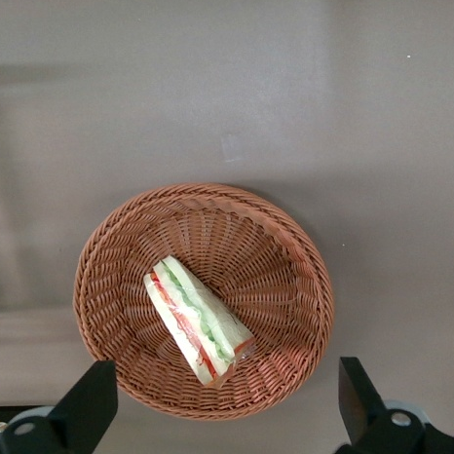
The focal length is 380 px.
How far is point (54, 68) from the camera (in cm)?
42.1
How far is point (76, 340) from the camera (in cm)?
50.1
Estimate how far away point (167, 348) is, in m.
0.48
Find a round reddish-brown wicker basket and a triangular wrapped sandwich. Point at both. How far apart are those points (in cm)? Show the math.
Round reddish-brown wicker basket: at (282, 242), depth ≈ 42.9 cm
Triangular wrapped sandwich: at (197, 321), depth ≈ 38.7 cm
Difference in the image plane ≈ 12.0 cm
Depth difference = 42.9 - 38.7 = 4.2 cm
Distance = √(difference in the image plane² + depth difference²) = √(12.0² + 4.2²) = 12.7 cm
